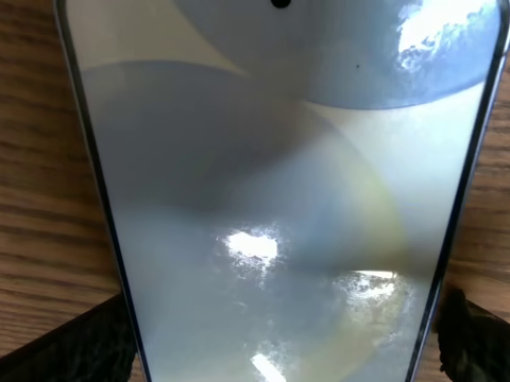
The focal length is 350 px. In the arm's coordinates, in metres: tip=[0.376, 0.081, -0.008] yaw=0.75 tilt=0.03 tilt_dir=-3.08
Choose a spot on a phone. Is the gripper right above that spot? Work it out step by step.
Phone: at (285, 115)
Where the gripper would land: (292, 313)
Error right in the picture ≈ -0.002 m
Error up in the picture ≈ 0.057 m
Picture right, in the arm's axes = (cos(yaw), sin(yaw)) = (cos(0.75), sin(0.75)) = (0.732, 0.682)
Picture up, in the arm's axes = (-sin(yaw), cos(yaw)) = (-0.682, 0.732)
Move = error right · picture right + error up · picture up = -0.002 · (0.732, 0.682) + 0.057 · (-0.682, 0.732) = (-0.040, 0.040) m
New position = tip + move = (0.376, 0.081) + (-0.040, 0.040) = (0.336, 0.121) m
Distance to move = √((-0.040)² + 0.040²) = 0.057 m
Lined up (within 0.02 m)? 0.057 ≥ 0.02, so no
